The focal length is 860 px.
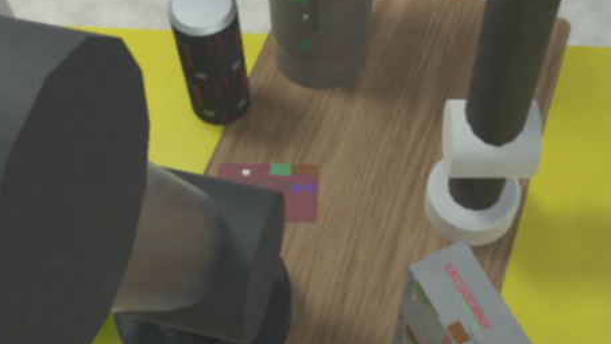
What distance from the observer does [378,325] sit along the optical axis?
2.166 feet

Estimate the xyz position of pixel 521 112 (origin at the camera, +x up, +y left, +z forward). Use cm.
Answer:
(3.9, -14.1, 56.3)

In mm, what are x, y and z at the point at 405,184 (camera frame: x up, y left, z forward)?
(-10, -83, 720)

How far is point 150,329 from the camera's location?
0.626 m

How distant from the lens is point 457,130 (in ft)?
1.931

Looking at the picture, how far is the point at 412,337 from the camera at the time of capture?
568 millimetres

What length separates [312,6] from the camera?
0.671 metres

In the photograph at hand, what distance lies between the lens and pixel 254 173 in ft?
2.389

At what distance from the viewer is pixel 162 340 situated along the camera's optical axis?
2.041 feet

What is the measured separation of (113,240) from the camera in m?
0.267

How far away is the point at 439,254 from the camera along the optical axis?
1.668 feet

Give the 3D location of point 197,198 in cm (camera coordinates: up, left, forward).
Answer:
(-1.5, 5.8, 46.4)
